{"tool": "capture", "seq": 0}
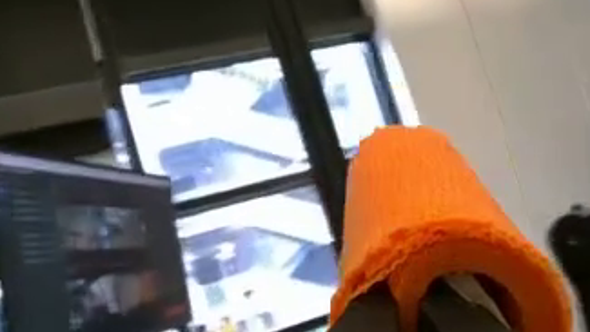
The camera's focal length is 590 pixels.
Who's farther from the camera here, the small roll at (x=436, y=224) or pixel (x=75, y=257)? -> pixel (x=75, y=257)
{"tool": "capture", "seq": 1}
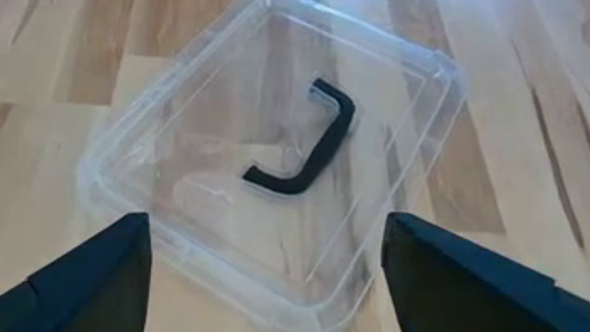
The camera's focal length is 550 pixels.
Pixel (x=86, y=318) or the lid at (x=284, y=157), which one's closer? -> pixel (x=86, y=318)
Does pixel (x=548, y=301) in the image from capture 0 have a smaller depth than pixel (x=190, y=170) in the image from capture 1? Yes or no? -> yes
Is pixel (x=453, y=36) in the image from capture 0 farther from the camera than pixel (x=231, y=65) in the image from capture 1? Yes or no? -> yes
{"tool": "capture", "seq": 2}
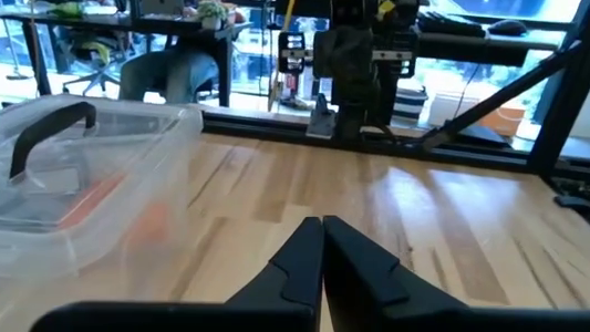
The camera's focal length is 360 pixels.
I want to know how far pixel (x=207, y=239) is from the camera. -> approx. 0.44 m
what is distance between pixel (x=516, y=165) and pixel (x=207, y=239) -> approx. 0.60 m
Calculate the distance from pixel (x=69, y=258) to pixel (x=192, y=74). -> approx. 2.32 m
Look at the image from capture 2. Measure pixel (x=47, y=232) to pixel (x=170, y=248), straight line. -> approx. 0.24 m
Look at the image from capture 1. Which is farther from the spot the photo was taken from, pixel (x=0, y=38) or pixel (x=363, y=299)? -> pixel (x=0, y=38)
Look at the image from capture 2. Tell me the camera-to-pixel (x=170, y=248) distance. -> approx. 0.42 m
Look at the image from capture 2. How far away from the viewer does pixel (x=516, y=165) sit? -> approx. 0.70 m
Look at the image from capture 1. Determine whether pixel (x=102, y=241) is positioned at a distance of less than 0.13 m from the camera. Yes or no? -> yes
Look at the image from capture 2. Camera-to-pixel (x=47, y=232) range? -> approx. 0.18 m
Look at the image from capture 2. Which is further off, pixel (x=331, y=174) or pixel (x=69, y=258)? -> pixel (x=331, y=174)
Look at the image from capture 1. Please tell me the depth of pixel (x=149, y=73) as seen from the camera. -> approx. 0.40 m
